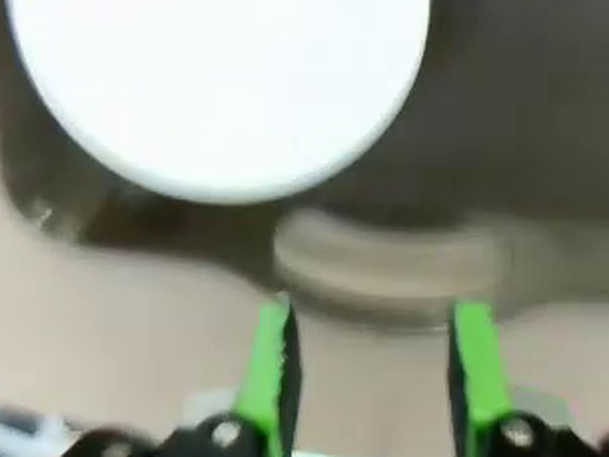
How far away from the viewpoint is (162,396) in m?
0.330

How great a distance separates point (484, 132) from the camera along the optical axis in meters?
0.238

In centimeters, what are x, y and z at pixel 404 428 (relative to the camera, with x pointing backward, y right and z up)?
(-31.5, 4.3, -9.0)

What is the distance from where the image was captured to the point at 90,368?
1.084 ft

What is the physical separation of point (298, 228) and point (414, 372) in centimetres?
8.4

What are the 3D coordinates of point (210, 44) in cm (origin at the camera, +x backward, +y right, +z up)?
(-17.9, -2.4, 4.6)

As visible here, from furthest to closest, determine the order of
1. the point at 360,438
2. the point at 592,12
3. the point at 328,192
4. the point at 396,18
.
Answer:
1. the point at 360,438
2. the point at 328,192
3. the point at 592,12
4. the point at 396,18

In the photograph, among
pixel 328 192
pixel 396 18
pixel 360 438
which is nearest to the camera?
pixel 396 18

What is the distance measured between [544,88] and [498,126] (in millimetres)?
20

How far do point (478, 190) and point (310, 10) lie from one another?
0.351 ft

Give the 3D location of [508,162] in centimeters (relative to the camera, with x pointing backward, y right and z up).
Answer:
(-24.2, 7.0, 2.2)

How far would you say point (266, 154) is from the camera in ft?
0.628

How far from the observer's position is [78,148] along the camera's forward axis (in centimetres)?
26.8

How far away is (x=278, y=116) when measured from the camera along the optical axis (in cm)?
18.6

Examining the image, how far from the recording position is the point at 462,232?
257mm

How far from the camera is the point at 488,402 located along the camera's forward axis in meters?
0.109

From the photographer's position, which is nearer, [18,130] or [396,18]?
[396,18]

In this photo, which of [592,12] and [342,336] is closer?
[592,12]

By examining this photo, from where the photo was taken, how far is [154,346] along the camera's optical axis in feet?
1.034

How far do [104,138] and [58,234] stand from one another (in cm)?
7.6

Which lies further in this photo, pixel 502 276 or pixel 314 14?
pixel 502 276

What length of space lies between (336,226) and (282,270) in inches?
1.06
